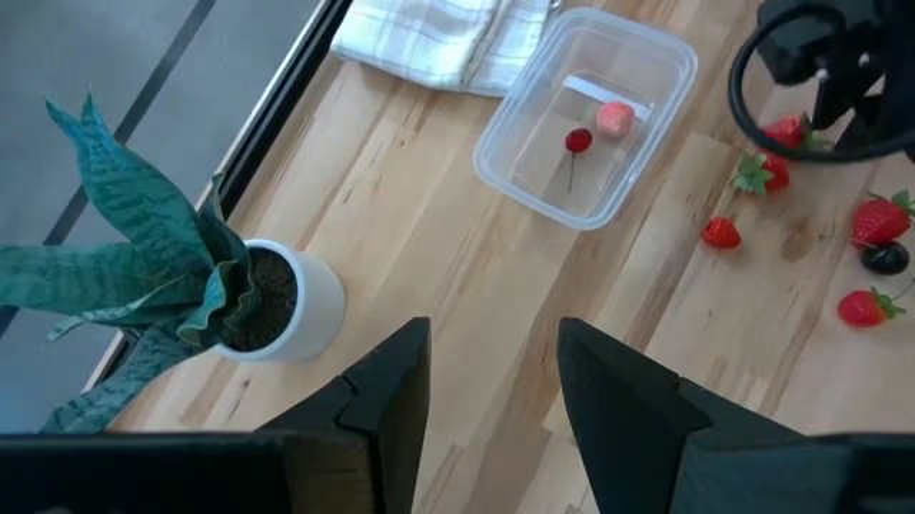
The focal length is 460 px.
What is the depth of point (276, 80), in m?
0.478
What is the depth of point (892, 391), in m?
0.329
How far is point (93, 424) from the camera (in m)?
0.248
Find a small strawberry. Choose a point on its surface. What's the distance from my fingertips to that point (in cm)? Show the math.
Where the fingertips would meet: at (504, 341), depth ~ 11.0 cm
Small strawberry: at (881, 222), depth ~ 33.1 cm
Ahead = object depth - fingertip depth = 33.1 - 11.0 = 22.1 cm
Right of the fingertips ~ 29.3 cm
Down from the fingertips ~ -4.7 cm
Straight-line distance = sqrt(ahead**2 + right**2 + down**2) = sqrt(22.1**2 + 29.3**2 + (-4.7)**2) = 37.0 cm
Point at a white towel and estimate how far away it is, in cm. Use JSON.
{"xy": [455, 44], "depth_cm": 43.0}
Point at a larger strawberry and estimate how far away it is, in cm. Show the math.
Position in the image: (764, 177)
Opposite edges: (738, 167), (789, 181)
Apparent size = sqrt((789 - 738)**2 + (181 - 167)**2) = 53 px
Actual size ~ 4.0 cm
Distance from the camera = focal length * actual size / apparent size = 460 * 4.0 / 53 = 34.7 cm
